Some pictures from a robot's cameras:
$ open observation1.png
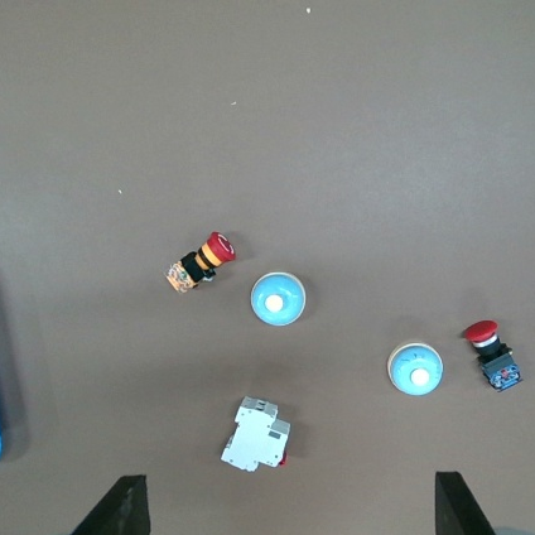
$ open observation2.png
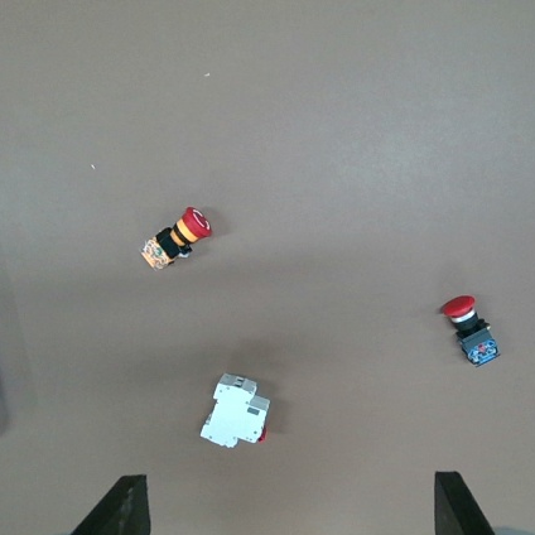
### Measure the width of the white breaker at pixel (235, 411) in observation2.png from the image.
Roughly 2.6in.

